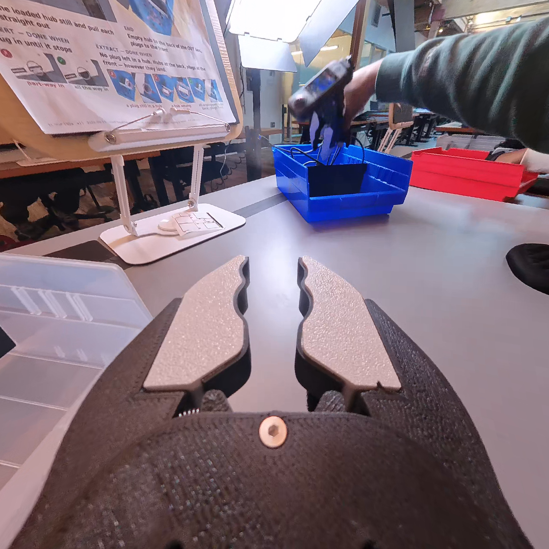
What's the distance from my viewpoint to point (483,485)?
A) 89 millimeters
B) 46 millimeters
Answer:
B)
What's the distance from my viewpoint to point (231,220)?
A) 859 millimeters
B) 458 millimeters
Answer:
B)
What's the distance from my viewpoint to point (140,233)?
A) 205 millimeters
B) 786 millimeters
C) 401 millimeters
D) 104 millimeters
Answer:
C)
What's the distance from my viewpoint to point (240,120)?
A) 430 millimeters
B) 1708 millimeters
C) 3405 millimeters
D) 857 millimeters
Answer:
A)
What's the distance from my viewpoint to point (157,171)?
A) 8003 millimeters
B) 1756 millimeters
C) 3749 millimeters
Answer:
B)
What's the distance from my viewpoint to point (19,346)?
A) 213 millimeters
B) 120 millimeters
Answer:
A)
